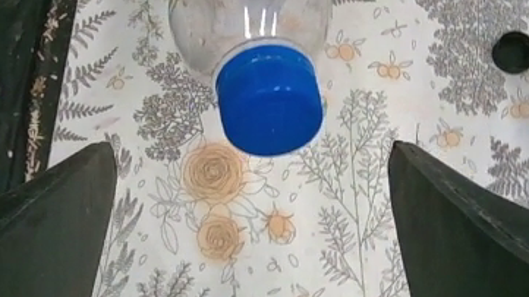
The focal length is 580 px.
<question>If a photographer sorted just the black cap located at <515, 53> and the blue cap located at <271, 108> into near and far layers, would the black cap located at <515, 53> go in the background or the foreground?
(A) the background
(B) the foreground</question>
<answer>A</answer>
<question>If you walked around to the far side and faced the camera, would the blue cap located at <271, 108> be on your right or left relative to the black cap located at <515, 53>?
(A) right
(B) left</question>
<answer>A</answer>
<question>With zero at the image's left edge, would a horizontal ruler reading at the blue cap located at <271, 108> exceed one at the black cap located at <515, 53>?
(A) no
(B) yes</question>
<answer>A</answer>
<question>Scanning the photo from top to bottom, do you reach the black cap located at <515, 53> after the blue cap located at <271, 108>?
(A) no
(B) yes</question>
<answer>A</answer>
